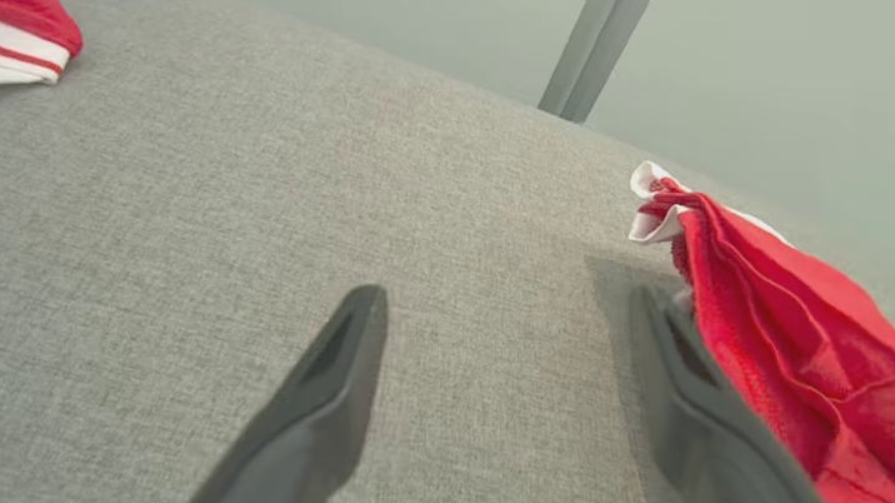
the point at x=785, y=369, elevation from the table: 6 cm.
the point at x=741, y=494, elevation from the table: 11 cm.
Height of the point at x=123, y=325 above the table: 0 cm.
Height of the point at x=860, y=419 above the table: 6 cm.
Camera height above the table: 16 cm.
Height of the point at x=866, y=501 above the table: 5 cm.
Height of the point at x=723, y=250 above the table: 6 cm.
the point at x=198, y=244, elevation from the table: 0 cm.
